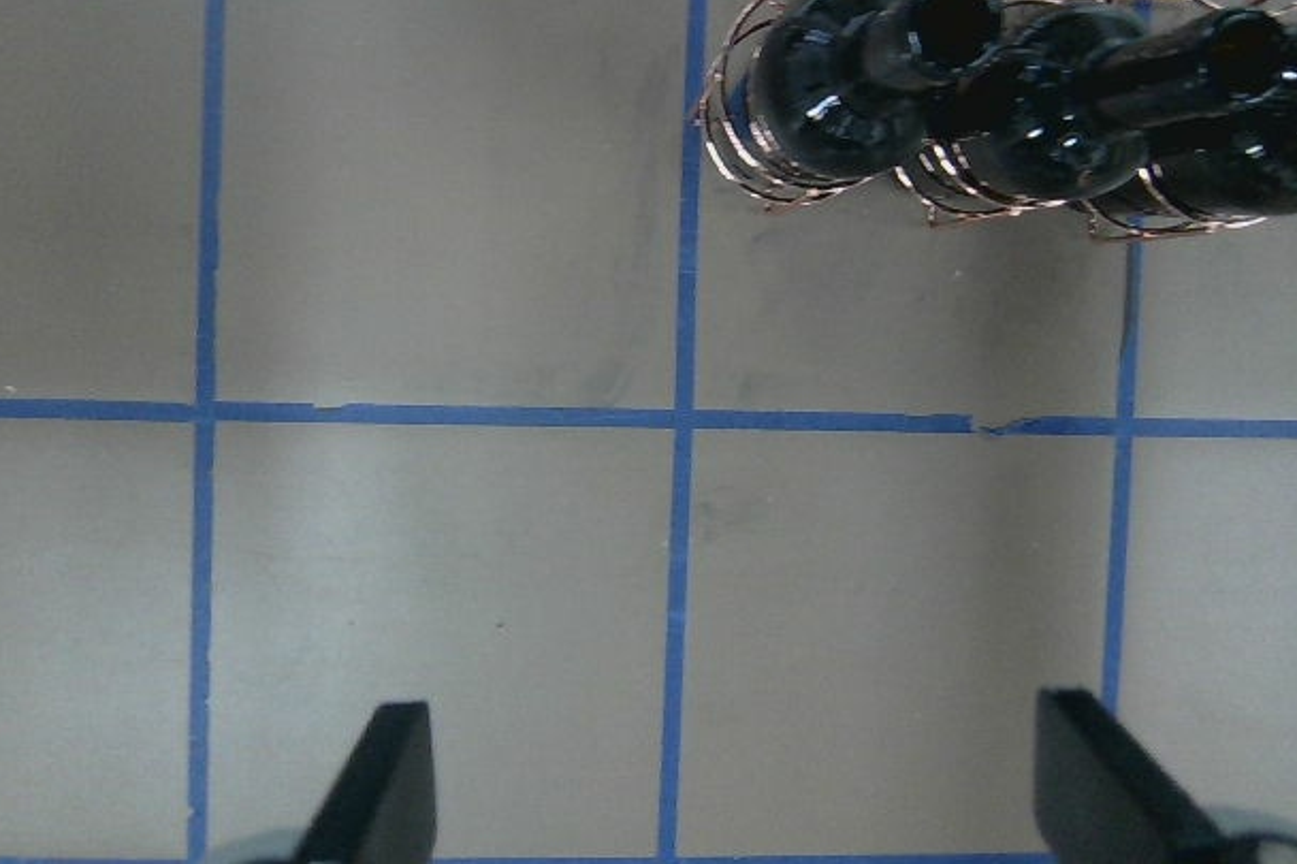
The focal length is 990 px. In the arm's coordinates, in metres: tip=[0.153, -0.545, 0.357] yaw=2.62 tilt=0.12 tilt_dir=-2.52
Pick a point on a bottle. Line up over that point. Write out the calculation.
Bottle: pixel (845, 73)
Where the gripper would land: (646, 473)
Offset right in the image: about 0.060 m
Offset up in the image: about 0.152 m
Image right, in the arm's axes = (cos(yaw), sin(yaw)) = (cos(2.62), sin(2.62)) = (-0.867, 0.498)
Image up, in the arm's axes = (-sin(yaw), cos(yaw)) = (-0.498, -0.867)
Move = offset right * image right + offset up * image up = 0.060 * (-0.867, 0.498) + 0.152 * (-0.498, -0.867) = (-0.128, -0.102) m
Goal = tip + move = (0.153, -0.545) + (-0.128, -0.102) = (0.025, -0.647) m
Length of the move = sqrt((-0.128)^2 + (-0.102)^2) = 0.164 m
Lined up before moving (within 0.02 m)? 0.164 >= 0.02, so no
